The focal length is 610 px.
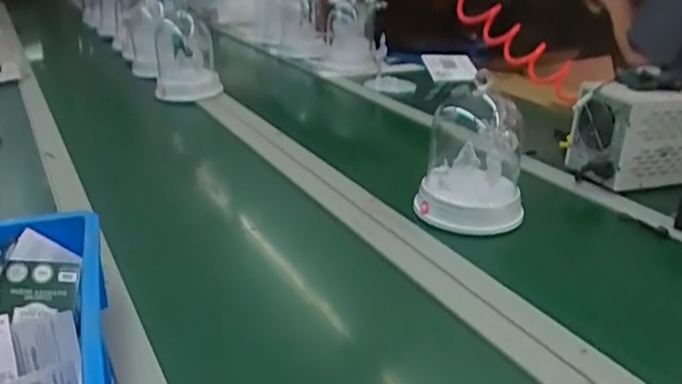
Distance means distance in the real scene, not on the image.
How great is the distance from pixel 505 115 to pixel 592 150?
8.98 inches

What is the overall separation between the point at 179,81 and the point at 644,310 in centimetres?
96.8

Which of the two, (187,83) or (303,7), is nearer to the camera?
(187,83)

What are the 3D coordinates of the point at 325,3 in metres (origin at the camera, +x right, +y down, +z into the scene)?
(-0.038, -0.458, 1.488)

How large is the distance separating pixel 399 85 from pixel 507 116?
690 mm

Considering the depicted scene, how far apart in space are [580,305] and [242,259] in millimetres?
757

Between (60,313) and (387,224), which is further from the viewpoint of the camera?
(387,224)

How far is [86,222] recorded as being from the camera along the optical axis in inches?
24.80

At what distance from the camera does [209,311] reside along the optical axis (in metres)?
1.644

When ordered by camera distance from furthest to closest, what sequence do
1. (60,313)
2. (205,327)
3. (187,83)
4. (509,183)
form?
(205,327)
(187,83)
(509,183)
(60,313)

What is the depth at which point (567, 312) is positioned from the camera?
2.942 ft

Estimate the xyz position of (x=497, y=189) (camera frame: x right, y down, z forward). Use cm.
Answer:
(20.8, -0.4, 81.3)

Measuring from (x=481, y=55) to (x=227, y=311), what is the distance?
0.886 metres

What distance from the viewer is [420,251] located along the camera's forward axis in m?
0.816

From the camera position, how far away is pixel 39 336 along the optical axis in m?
0.515

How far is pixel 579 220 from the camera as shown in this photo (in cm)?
85.5

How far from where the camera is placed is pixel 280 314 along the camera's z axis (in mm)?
1461

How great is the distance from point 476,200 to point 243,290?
82.8 centimetres

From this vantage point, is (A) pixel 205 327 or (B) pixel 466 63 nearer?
(B) pixel 466 63

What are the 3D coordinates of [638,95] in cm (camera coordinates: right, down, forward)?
(41.8, -13.6, 85.9)

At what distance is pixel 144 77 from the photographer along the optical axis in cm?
155.0

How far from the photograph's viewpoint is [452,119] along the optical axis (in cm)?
82.2

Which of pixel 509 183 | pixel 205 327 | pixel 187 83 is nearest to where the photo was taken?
pixel 509 183
